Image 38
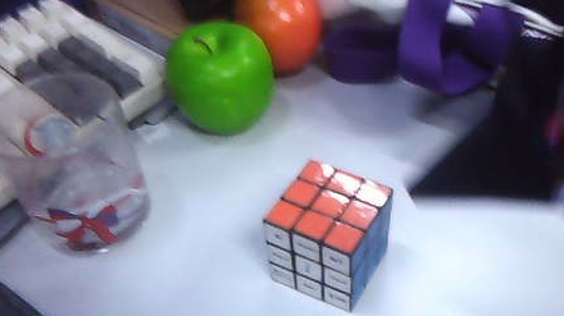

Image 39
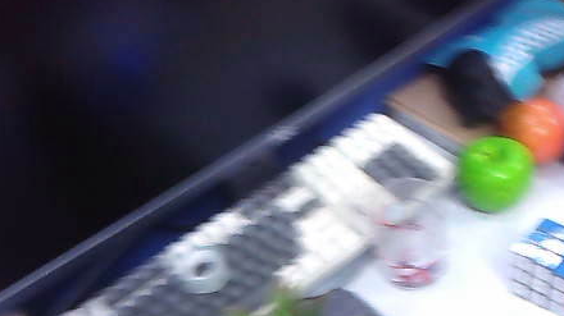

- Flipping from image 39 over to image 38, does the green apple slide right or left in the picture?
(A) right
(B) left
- (B) left
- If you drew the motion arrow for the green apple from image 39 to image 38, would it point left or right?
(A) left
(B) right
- (A) left
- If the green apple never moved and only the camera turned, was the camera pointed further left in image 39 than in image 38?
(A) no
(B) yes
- (B) yes
